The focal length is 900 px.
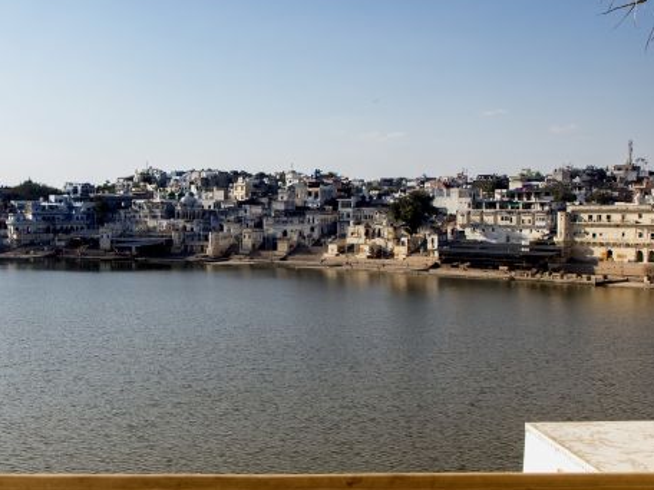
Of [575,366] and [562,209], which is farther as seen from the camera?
[562,209]

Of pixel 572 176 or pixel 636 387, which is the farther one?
pixel 572 176

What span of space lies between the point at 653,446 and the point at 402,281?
3200 cm

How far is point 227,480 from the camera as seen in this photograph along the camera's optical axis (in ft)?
4.28

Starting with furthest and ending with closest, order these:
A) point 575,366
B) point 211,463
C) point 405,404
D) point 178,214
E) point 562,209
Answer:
point 178,214, point 562,209, point 575,366, point 405,404, point 211,463

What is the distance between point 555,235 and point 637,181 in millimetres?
26224

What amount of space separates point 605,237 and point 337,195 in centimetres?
2572

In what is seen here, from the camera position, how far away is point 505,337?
20.5m

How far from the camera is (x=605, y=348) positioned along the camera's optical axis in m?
19.0

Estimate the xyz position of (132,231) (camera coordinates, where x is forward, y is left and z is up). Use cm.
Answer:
(5079, 1109, 78)

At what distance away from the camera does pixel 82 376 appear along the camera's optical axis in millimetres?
15661

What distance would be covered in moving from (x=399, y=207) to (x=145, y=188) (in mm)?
31006

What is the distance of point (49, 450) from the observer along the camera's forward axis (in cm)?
1059

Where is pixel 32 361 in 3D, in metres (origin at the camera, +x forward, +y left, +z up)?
(17.08, 5.71, -2.27)

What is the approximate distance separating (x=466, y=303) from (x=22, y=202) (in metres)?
38.1

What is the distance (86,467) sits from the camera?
32.1 ft

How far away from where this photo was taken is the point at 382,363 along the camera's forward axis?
57.4 ft

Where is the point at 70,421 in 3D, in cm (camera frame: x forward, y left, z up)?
(1215, 353, -244)

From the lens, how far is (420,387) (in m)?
14.9

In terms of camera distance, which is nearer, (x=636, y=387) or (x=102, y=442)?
(x=102, y=442)

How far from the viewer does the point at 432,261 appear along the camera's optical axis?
39919mm

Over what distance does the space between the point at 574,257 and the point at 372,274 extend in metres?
8.36

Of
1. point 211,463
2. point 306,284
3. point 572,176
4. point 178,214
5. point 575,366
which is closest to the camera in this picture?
point 211,463
